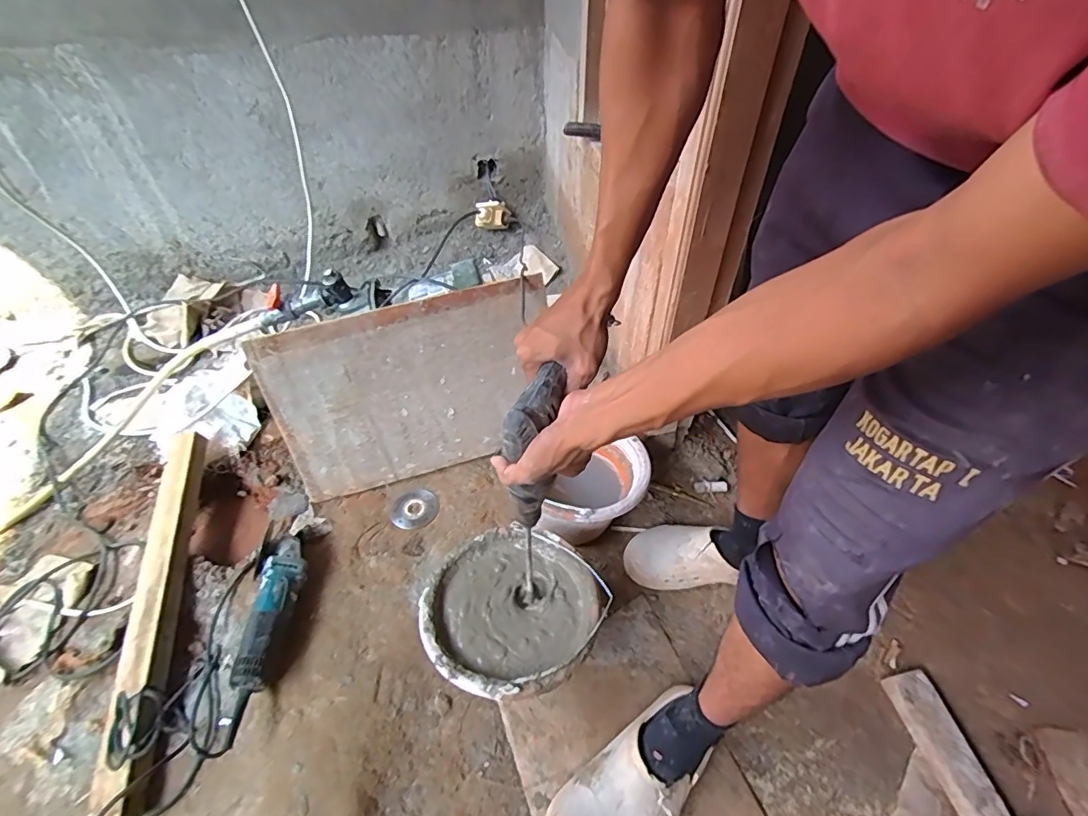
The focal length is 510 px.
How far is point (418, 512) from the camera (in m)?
1.02
